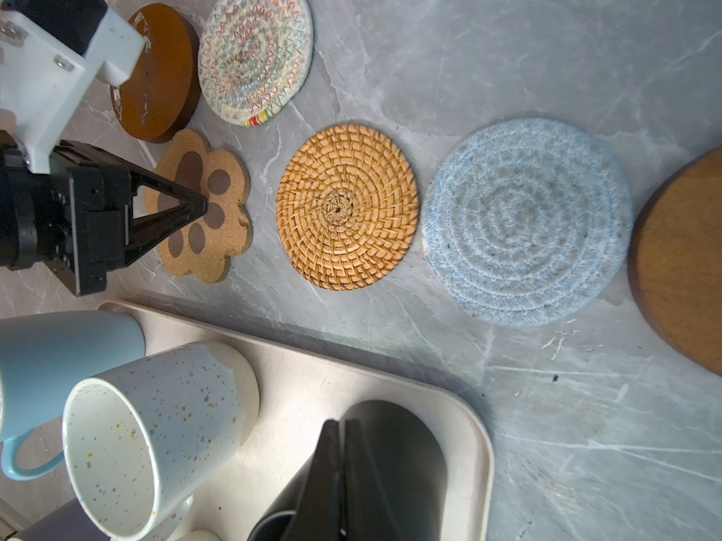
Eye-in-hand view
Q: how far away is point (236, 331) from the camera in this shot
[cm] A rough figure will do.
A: 26 centimeters.
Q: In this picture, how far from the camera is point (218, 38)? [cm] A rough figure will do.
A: 24 centimeters.
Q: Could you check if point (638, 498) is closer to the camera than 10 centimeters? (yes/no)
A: No.
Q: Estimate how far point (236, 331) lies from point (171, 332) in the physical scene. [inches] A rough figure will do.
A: 3 inches.
